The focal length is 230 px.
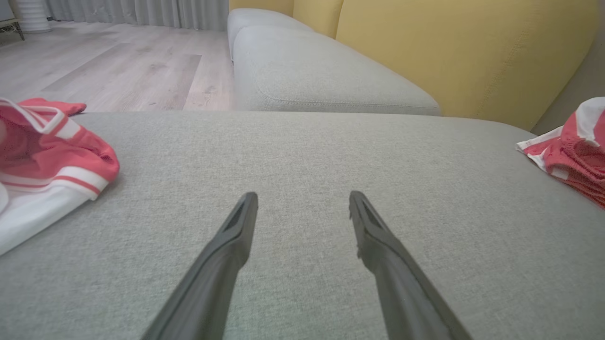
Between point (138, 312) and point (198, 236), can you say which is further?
point (198, 236)

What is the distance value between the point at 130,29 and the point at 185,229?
3411 millimetres

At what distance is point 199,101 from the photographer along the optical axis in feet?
4.04

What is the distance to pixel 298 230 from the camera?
17.6cm

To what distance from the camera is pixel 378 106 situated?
0.58m

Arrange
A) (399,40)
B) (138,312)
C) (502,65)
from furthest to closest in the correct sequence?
1. (399,40)
2. (502,65)
3. (138,312)

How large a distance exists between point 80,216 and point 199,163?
9.7 centimetres

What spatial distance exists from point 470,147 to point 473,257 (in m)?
0.22

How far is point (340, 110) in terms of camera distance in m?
0.56

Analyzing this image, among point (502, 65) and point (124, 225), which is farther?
point (502, 65)

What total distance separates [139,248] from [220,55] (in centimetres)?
226.2

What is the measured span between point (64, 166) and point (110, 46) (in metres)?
2.47

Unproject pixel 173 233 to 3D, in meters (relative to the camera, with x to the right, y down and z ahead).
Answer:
(-0.090, 0.037, 0.160)

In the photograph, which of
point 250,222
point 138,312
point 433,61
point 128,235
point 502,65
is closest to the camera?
point 250,222

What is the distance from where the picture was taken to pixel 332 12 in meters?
1.43

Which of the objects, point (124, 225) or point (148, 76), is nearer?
point (124, 225)

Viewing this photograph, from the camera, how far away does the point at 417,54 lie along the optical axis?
794 mm

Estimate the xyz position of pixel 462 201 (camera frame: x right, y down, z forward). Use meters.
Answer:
(0.161, 0.021, 0.229)

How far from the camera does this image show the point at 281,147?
0.26 m

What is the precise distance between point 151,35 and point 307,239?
3.10m

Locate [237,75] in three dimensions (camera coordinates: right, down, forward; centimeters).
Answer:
(-24.3, -39.3, 85.6)

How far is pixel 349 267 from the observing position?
158 millimetres

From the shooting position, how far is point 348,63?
74.0 cm
